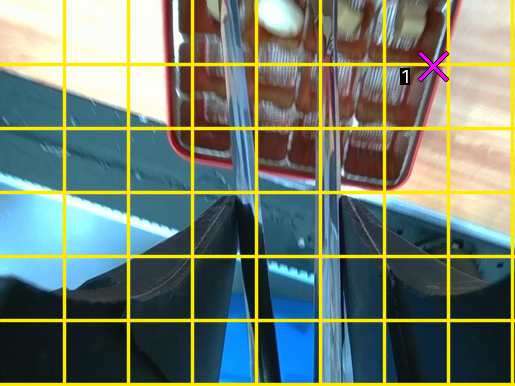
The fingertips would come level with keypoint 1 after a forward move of 13.4 centimetres.
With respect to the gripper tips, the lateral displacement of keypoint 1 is 9.7 centimetres to the right.
